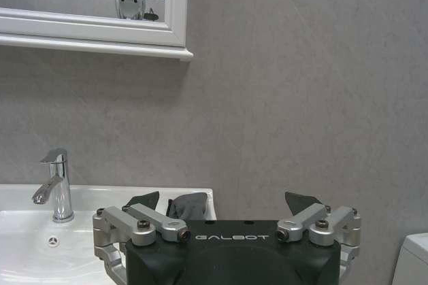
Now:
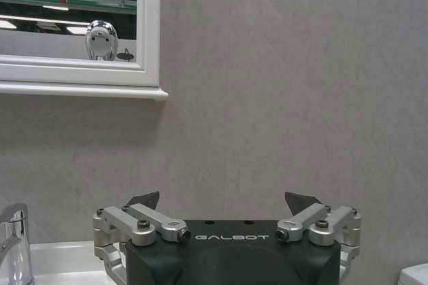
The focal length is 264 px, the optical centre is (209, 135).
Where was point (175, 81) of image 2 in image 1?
[200, 42]
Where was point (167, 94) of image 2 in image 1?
[192, 55]
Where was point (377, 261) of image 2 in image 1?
[383, 226]
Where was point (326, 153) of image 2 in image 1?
[344, 120]
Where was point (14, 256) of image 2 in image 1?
[57, 192]
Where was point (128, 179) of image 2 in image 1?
[153, 134]
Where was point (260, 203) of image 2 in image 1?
[274, 164]
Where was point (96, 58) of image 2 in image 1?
[124, 18]
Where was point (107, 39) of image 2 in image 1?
[135, 0]
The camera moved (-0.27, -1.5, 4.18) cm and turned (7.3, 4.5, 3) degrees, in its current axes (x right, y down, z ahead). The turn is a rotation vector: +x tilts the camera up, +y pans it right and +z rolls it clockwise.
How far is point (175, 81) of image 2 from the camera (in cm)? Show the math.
Same point in image 1: (200, 42)
Lens distortion: small
Without the rotation = (200, 42) rotated by (-7.3, -4.5, -3) degrees = (176, 79)
Parallax in y = 79 − 81 = -2 px, too small to triangulate
Estimated depth ≈ 65.3 cm
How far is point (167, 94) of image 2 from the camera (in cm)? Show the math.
Same point in image 1: (192, 55)
Lens distortion: small
Without the rotation = (192, 55) rotated by (-7.3, -4.5, -3) degrees = (169, 92)
Parallax in x = 169 − 167 = 2 px, too small to triangulate
Estimated depth ≈ 54.9 cm
